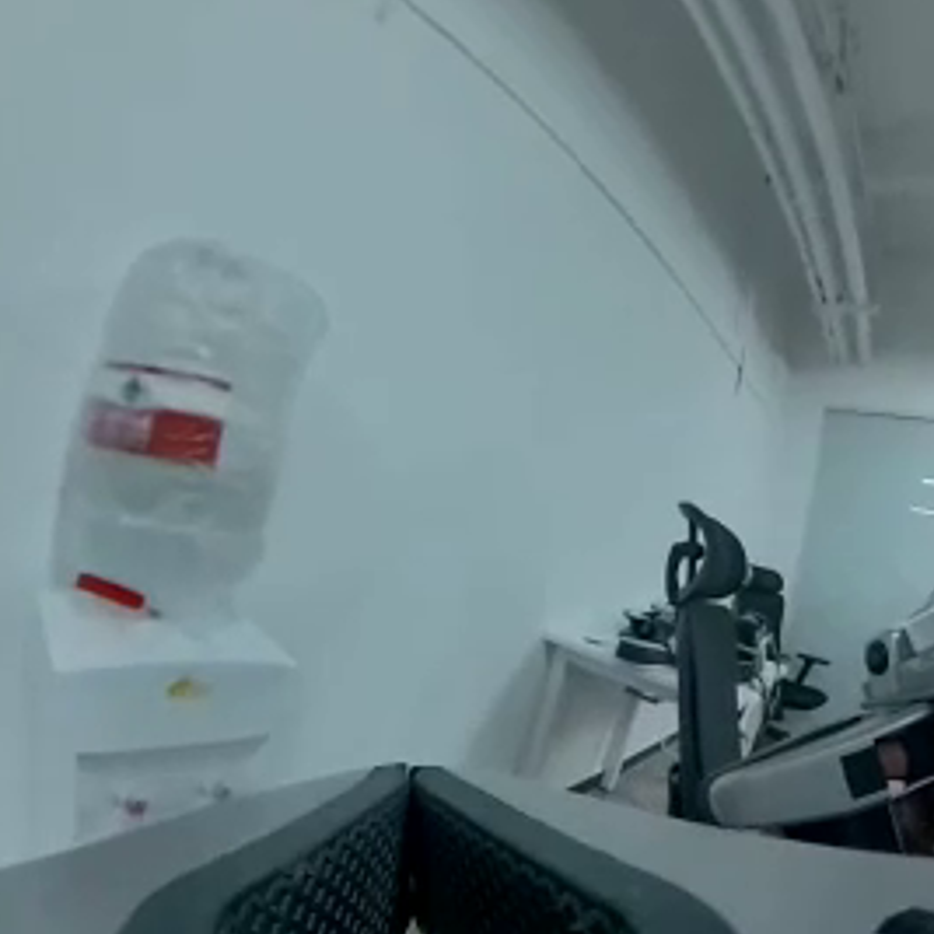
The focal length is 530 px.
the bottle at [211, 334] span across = 24.1 centimeters.
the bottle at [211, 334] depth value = 56.0 centimeters.
